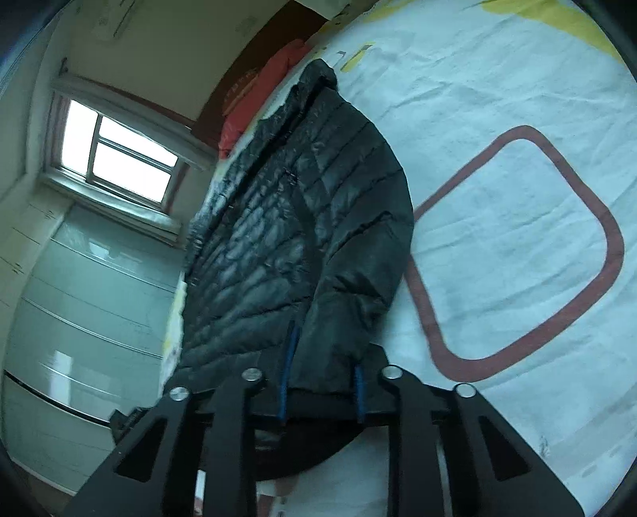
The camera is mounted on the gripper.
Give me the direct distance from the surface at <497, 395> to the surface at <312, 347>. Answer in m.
0.075 metres

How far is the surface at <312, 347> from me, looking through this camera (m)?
0.091 metres

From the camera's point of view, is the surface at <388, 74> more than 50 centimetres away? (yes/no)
No

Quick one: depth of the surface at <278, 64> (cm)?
97.2 centimetres

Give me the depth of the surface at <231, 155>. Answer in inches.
46.3 inches

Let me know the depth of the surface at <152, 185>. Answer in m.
2.006 metres

